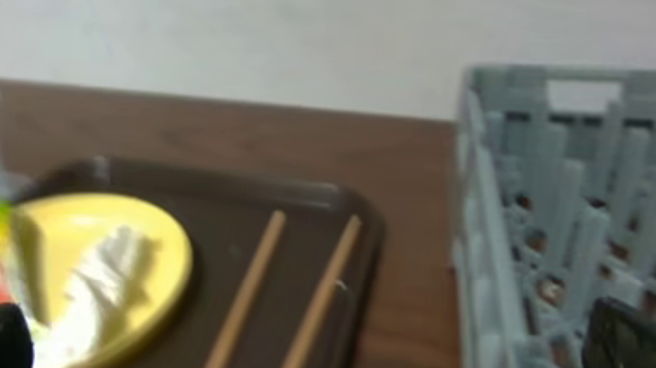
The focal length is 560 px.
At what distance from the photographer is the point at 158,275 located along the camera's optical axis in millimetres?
383

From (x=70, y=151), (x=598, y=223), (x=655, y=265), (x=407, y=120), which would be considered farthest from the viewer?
(x=407, y=120)

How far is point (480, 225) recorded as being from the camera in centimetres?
31.8

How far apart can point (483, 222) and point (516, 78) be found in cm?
22.1

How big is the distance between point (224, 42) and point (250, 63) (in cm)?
3.8

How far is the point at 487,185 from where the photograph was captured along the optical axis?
12.39 inches

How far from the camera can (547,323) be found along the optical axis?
1.127 ft

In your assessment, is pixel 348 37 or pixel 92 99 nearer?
pixel 348 37

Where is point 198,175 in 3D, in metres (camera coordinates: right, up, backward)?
(-0.116, 0.008, -0.498)

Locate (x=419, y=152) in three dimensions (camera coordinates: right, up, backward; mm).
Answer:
(89, 31, -556)

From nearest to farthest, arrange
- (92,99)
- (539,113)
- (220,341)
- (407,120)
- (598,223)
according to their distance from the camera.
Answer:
1. (598,223)
2. (220,341)
3. (539,113)
4. (407,120)
5. (92,99)

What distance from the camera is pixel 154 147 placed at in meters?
0.57

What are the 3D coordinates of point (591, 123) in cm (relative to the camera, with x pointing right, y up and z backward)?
(22.2, 5.2, -48.4)

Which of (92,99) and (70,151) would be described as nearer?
(70,151)

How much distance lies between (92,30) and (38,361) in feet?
1.58

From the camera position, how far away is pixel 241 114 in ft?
2.08

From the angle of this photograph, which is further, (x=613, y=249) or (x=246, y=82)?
(x=246, y=82)

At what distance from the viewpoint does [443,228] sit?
449 mm

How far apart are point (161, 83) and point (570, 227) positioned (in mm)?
499

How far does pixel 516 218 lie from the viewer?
0.43 m

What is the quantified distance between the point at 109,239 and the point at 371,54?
0.34 metres

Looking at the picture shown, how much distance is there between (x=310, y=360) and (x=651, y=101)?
34.5 cm

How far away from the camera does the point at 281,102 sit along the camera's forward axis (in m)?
0.65
